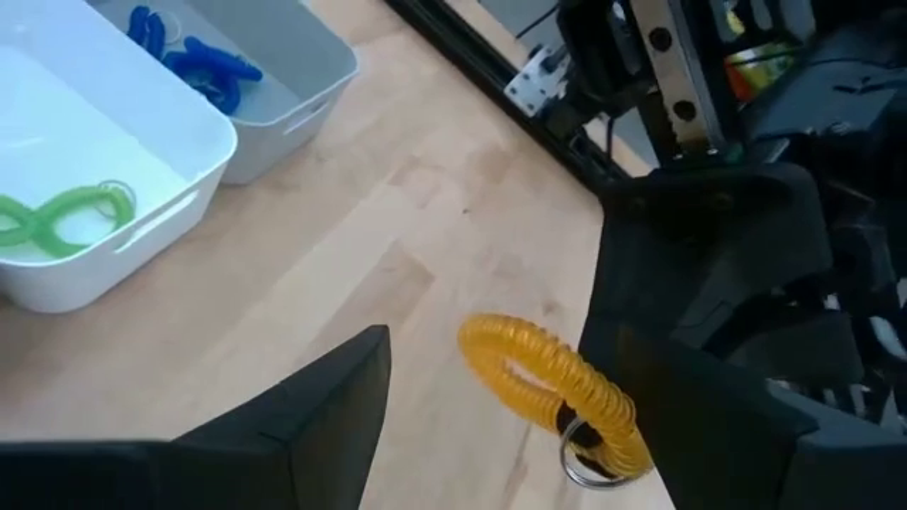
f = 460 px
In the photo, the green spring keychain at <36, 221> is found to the left of the gripper.
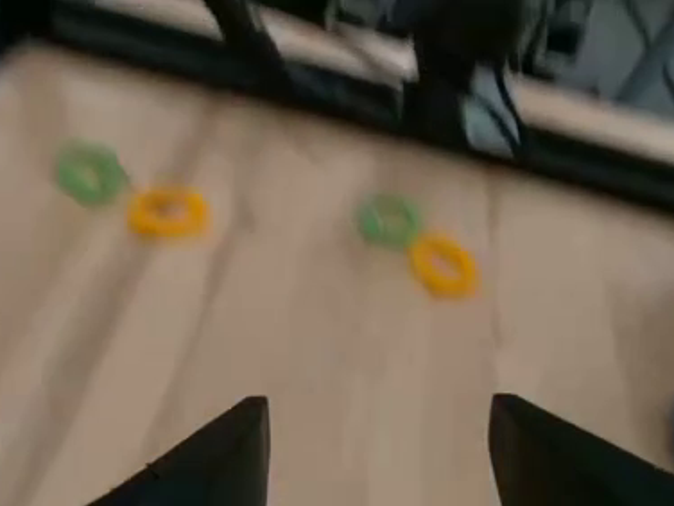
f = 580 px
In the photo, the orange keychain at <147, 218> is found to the left of the gripper.
